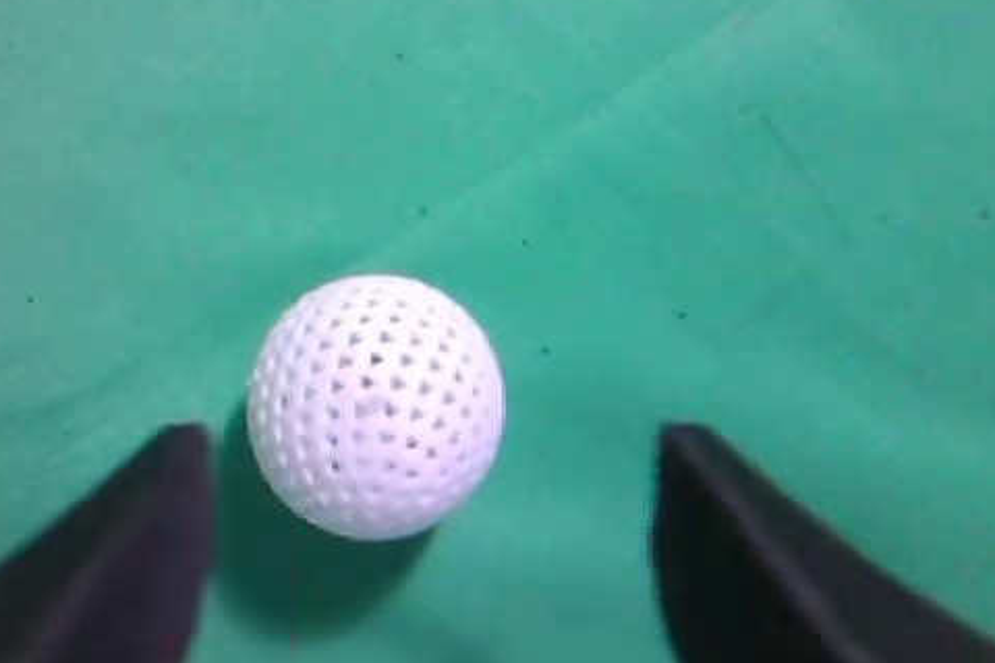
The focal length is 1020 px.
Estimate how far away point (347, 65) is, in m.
0.180
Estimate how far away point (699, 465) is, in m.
0.106
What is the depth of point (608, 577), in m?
0.184
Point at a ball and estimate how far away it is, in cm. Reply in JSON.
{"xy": [374, 388], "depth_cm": 14.1}
